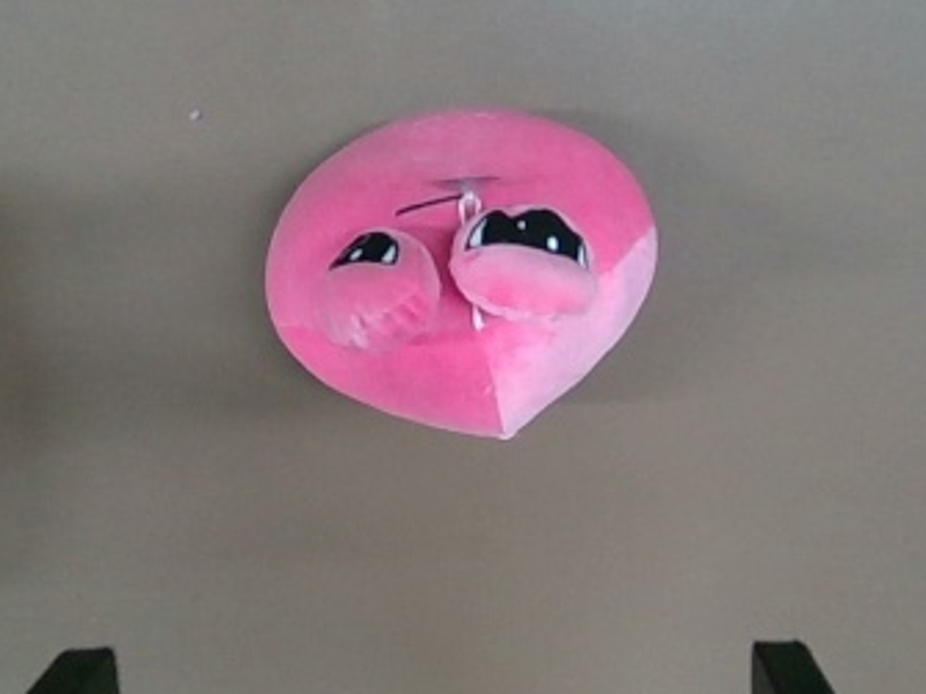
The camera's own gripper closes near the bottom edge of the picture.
Prompt: Vertically, in the gripper's view, how far is the toy located at (463, 258) from the jaws' center line?
1) down: 4 cm
2) up: 4 cm
Response: 2)

Prompt: Compute the distance along the gripper's forward axis from the finger tips to the toy located at (463, 258).
1) 13 cm
2) 104 cm
3) 26 cm
4) 52 cm
Response: 3)

